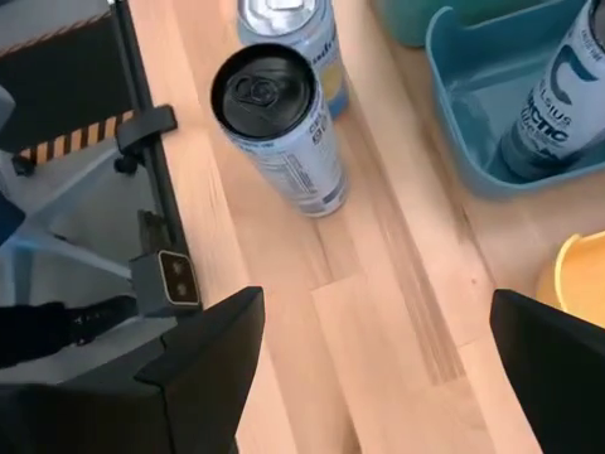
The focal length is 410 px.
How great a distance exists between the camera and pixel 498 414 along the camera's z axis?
287mm

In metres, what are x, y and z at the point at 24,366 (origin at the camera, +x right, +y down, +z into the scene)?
(-0.842, 0.425, 1.315)

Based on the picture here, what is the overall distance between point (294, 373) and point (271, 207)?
0.458ft

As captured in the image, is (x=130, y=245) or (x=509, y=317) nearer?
(x=509, y=317)

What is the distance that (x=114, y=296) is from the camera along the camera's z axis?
127.0cm

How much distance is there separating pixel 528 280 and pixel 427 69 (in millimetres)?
202

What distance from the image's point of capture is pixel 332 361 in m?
0.32

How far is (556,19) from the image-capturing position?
1.019 ft

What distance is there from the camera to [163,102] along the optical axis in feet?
1.34

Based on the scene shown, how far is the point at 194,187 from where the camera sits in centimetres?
38.1

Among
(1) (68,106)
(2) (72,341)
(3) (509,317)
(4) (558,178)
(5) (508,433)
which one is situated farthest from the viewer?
(1) (68,106)

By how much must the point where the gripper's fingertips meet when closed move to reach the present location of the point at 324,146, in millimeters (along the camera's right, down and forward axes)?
(-7, -65, 129)

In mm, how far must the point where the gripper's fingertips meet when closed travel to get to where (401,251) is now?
229

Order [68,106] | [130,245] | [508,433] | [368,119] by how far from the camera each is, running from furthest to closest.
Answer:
[68,106] > [130,245] > [368,119] > [508,433]

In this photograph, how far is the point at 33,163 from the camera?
150.9 centimetres

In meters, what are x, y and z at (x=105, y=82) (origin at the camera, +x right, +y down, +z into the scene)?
(-0.702, -0.518, 1.530)

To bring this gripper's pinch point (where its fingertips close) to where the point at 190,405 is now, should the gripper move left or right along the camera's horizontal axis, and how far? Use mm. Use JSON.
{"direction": "left", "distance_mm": 38}

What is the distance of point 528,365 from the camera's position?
0.08m

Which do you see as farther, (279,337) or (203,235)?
(203,235)

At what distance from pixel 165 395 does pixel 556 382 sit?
71 millimetres

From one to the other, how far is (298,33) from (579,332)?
235mm

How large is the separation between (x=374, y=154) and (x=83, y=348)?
1.25 meters

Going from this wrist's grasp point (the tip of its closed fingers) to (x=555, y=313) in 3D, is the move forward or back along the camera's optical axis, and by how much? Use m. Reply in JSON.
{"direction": "back", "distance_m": 0.025}

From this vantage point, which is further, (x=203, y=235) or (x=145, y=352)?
(x=203, y=235)

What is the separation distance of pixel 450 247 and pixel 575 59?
165 mm

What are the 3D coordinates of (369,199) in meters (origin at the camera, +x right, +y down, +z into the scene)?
(0.058, -0.023, 0.343)

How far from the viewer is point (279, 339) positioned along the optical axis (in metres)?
0.33
